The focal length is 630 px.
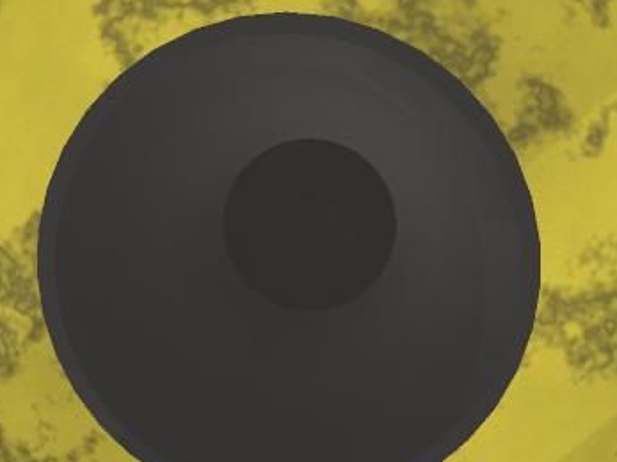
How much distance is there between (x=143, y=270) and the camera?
117 millimetres

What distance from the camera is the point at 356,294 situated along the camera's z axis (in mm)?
164

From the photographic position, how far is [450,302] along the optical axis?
11.2 cm

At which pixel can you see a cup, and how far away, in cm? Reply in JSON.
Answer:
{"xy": [288, 262], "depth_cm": 16.4}

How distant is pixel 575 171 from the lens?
0.530ft

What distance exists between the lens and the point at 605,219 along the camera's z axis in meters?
0.16

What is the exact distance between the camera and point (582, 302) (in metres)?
0.17

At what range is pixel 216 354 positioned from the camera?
0.13 metres

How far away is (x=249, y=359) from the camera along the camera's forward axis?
0.431 feet
